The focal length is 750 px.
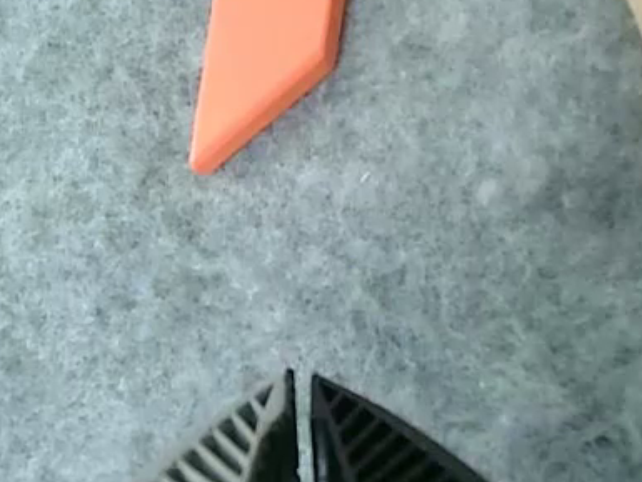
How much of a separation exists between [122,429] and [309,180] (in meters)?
0.065

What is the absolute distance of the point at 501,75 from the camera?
13.9cm

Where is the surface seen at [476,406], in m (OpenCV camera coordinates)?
(0.028, 0.030, 0.135)

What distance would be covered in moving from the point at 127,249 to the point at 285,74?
50 millimetres

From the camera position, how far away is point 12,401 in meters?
0.169

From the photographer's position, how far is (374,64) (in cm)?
14.8

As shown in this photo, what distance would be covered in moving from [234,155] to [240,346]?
0.038 m

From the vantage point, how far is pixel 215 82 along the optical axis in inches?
5.99

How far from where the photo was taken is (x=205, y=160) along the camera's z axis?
0.153 m

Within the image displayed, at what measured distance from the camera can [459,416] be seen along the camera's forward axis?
13.5cm

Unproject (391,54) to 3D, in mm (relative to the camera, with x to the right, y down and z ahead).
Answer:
(14, -36, 147)

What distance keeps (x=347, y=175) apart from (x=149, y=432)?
6.7cm

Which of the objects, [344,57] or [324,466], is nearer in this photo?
[324,466]

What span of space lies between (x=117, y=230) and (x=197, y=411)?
42 mm

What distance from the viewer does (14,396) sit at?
16.9 cm

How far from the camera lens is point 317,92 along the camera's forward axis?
5.94 inches

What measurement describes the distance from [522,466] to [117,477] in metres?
0.084

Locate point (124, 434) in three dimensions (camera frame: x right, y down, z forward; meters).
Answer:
(-0.041, 0.041, 0.158)

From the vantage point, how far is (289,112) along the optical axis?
15.2cm

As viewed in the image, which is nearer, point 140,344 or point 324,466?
point 324,466
